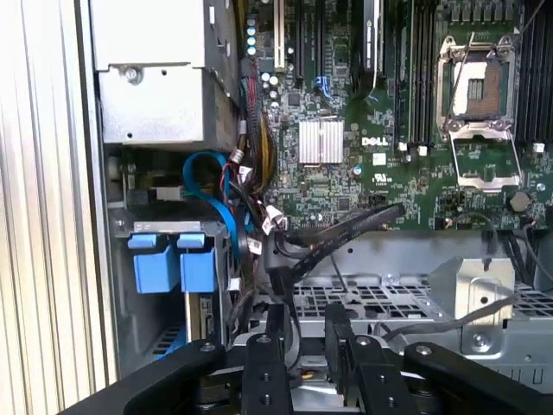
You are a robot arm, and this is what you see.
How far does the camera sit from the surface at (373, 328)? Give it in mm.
Roughly 286 mm.
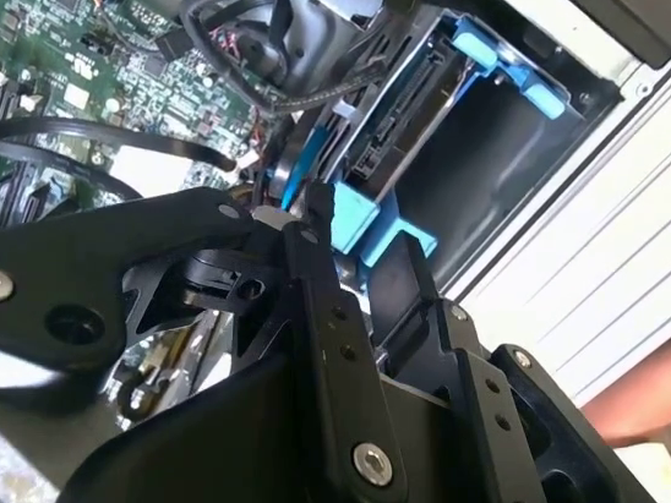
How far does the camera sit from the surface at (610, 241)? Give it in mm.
Roughly 378 mm.
